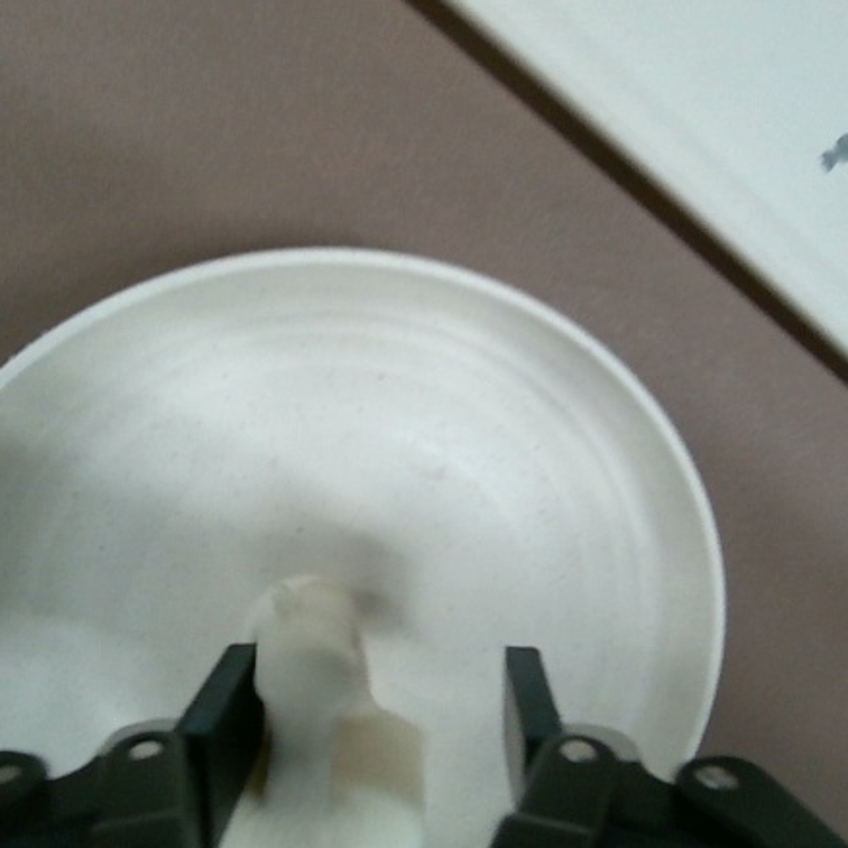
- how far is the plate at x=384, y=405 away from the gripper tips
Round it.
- approx. 7 cm
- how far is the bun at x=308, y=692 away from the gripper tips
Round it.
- approx. 3 cm
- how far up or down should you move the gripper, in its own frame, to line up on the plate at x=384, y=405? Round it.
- up: 7 cm
